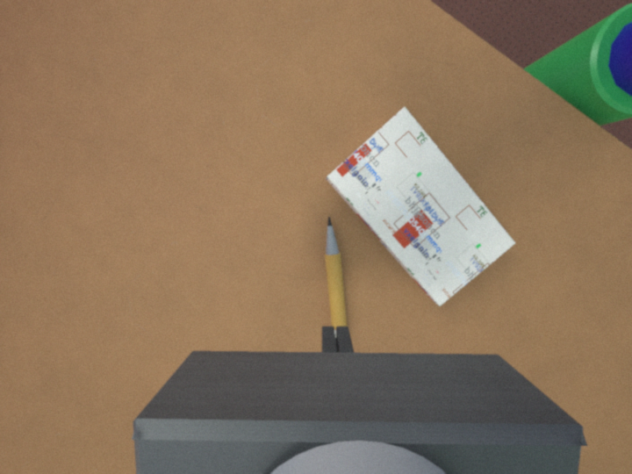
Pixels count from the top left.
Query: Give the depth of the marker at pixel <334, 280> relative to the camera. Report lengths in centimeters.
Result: 27.6 cm
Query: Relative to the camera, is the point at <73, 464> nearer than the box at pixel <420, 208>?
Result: No
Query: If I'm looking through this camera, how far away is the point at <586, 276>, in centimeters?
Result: 29.4 cm
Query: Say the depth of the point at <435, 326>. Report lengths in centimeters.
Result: 29.7 cm
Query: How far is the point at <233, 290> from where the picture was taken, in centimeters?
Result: 29.0 cm
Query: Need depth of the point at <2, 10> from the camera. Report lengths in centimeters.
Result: 25.9 cm
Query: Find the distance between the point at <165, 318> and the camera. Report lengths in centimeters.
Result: 29.2 cm
